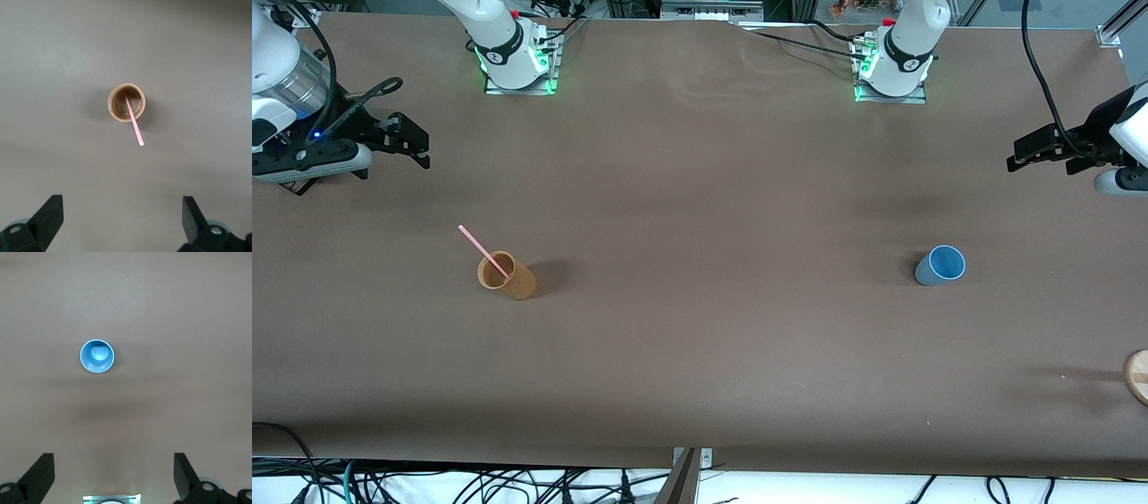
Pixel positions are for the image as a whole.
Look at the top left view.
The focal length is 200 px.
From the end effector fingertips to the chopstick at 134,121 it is 27.5 cm.
